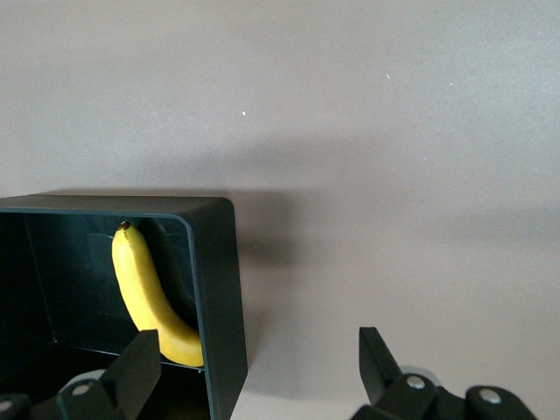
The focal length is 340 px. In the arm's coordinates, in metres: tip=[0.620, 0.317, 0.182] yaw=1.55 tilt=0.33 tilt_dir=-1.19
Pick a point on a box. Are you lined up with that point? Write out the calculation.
Box: at (66, 324)
Going straight down, the gripper lands at: (325, 229)
Gap right in the picture ≈ -0.353 m
Gap up in the picture ≈ -0.161 m
Picture right, in the arm's axes = (cos(yaw), sin(yaw)) = (cos(1.55), sin(1.55)) = (0.021, 1.000)
Picture up, in the arm's axes = (-sin(yaw), cos(yaw)) = (-1.000, 0.021)
Move = gap right × picture right + gap up × picture up = -0.353 × (0.021, 1.000) + (-0.161) × (-1.000, 0.021) = (0.154, -0.356) m
Goal = tip + move = (0.620, 0.317) + (0.154, -0.356) = (0.774, -0.039) m
Length of the move = √(0.154² + (-0.356)²) = 0.388 m
Lined up (within 0.02 m)? 0.388 ≥ 0.02, so no
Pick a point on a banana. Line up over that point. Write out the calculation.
Banana: at (149, 306)
Going straight down, the gripper lands at: (325, 229)
Gap right in the picture ≈ -0.185 m
Gap up in the picture ≈ -0.091 m
Picture right, in the arm's axes = (cos(yaw), sin(yaw)) = (cos(1.55), sin(1.55)) = (0.021, 1.000)
Picture up, in the arm's axes = (-sin(yaw), cos(yaw)) = (-1.000, 0.021)
Move = gap right × picture right + gap up × picture up = -0.185 × (0.021, 1.000) + (-0.091) × (-1.000, 0.021) = (0.087, -0.187) m
Goal = tip + move = (0.620, 0.317) + (0.087, -0.187) = (0.707, 0.130) m
Length of the move = √(0.087² + (-0.187)²) = 0.206 m
Lined up to begin with (within 0.02 m)? 0.206 ≥ 0.02, so no
